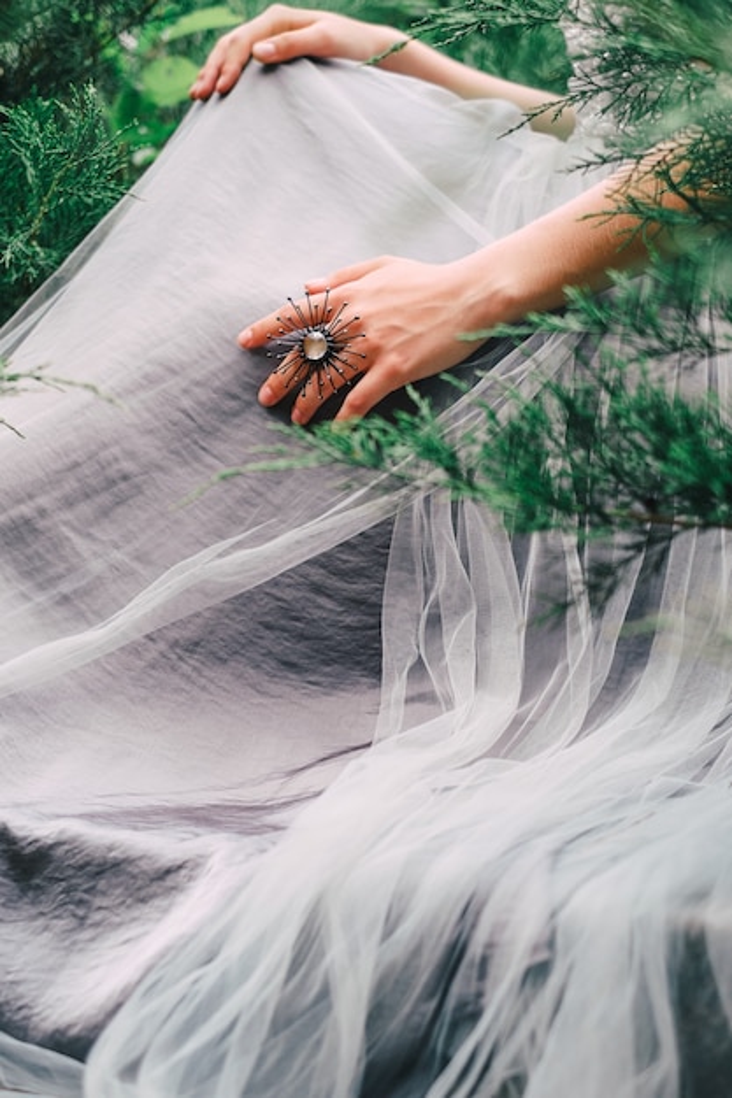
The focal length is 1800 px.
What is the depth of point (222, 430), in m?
1.27
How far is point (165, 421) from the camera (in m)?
1.27
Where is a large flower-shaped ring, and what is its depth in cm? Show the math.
Location: (316, 348)
Edge pixels: (306, 293), (329, 395)
Apparent span = √((329 - 306)² + (395 - 293)²) = 105 px
Actual span ≈ 7.3 cm
Distance from the camera = focal length · actual span / apparent span = 1800 · 7.3 / 105 = 125.1 cm
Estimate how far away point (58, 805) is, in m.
1.14
